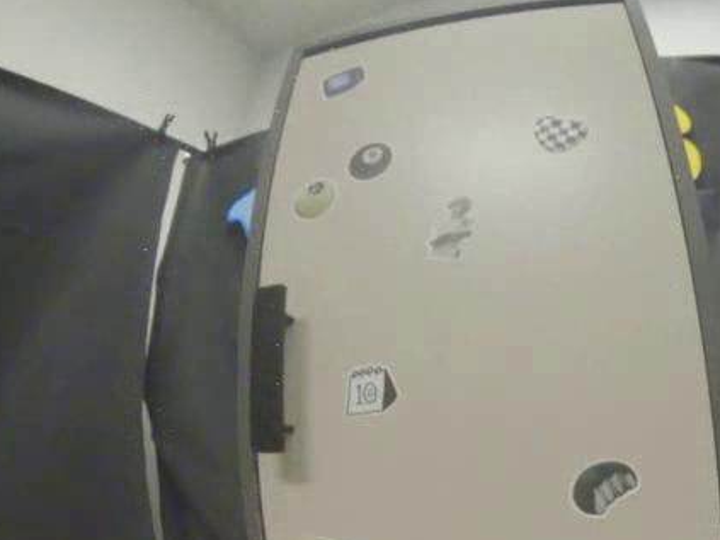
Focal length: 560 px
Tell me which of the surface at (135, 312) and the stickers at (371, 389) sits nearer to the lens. Between the surface at (135, 312) and the stickers at (371, 389), the one closer to the camera is the stickers at (371, 389).
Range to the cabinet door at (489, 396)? The range from the camera to the cabinet door at (489, 396) is 9 inches.
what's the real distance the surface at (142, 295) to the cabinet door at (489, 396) The direct distance between the surface at (142, 295) and the cabinet door at (489, 396) works out to 41 inches.
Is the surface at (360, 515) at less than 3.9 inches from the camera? No.
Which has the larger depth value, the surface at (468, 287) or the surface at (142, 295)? Of the two, the surface at (468, 287) and the surface at (142, 295), the farther is the surface at (142, 295).
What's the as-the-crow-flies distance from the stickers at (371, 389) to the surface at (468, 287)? The stickers at (371, 389) and the surface at (468, 287) sit about 3 inches from each other.
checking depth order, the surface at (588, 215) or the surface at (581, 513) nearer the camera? When the surface at (588, 215) and the surface at (581, 513) are compared by distance to the camera, the closer is the surface at (581, 513).
